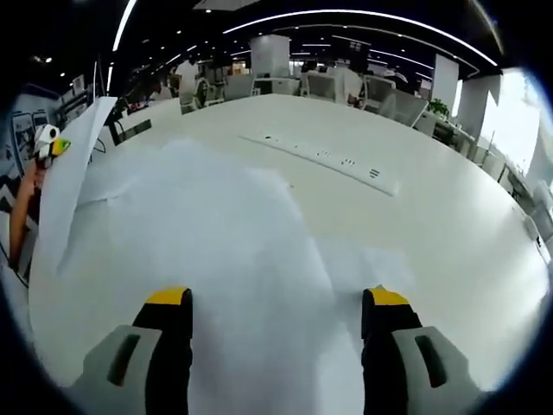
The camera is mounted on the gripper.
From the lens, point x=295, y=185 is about 21 centimeters away.
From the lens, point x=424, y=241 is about 14 centimeters away.
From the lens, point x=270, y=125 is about 39 centimeters away.
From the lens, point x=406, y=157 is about 29 centimeters away.
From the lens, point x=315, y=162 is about 26 centimeters away.
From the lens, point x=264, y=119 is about 44 centimeters away.
